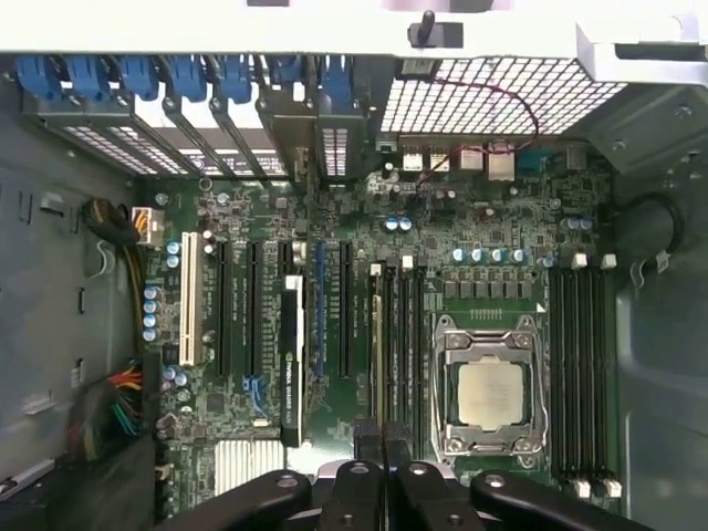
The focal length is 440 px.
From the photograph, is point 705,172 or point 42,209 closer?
point 42,209

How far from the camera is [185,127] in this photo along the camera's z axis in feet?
0.681

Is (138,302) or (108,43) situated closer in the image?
(108,43)

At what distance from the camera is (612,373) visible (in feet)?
0.978

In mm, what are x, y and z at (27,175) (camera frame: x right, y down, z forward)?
(-145, -43, 193)

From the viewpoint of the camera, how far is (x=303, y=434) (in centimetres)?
23.2

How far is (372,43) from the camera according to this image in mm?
151

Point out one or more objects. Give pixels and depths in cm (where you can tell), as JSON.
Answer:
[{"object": "board", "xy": [499, 239], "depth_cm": 30.2}, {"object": "ram", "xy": [376, 355]}]

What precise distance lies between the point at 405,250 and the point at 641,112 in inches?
5.89

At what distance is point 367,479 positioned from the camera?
106mm

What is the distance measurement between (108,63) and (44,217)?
7.9 cm

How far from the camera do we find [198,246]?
28.5cm

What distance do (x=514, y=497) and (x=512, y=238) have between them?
0.231 m

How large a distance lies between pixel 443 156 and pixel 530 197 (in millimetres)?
70

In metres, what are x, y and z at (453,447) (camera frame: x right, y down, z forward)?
(0.067, 0.117, 0.290)

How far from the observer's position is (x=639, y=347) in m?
0.285

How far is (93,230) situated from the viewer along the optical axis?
0.765ft

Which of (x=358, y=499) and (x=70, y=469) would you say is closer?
(x=358, y=499)
